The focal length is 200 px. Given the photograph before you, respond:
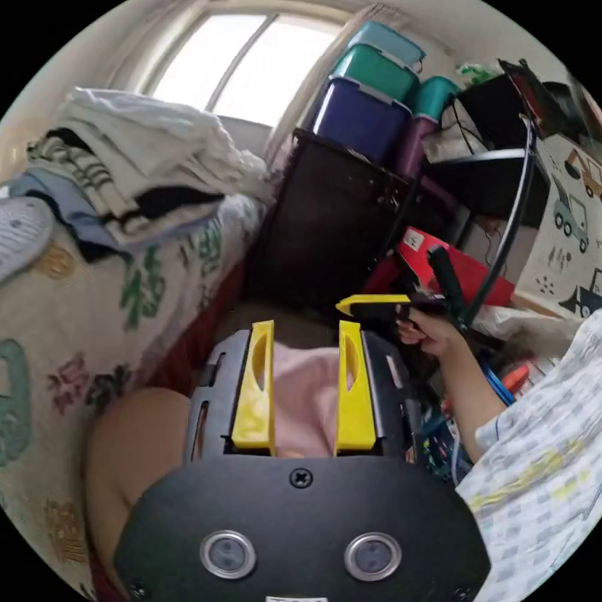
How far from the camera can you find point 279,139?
1.370 metres

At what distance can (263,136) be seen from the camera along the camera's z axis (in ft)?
5.024

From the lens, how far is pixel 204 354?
0.955 metres

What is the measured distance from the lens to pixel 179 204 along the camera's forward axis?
0.374m

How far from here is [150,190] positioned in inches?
11.22

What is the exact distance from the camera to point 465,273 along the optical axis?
2.495 feet

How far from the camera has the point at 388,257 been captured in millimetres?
1185

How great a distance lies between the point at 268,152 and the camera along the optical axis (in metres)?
1.434
